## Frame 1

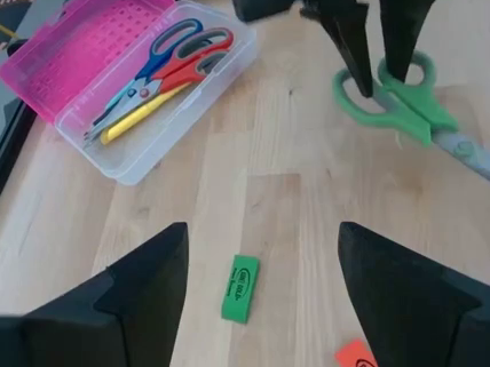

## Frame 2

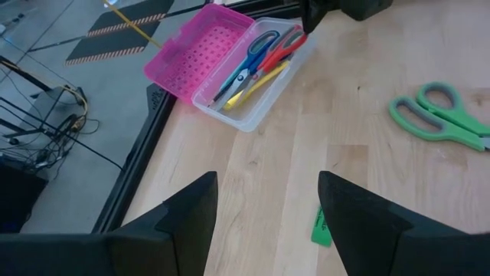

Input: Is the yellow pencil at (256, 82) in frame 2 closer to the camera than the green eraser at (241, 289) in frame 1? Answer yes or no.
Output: no
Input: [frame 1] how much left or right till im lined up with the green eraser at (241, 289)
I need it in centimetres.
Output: left 0.4 cm
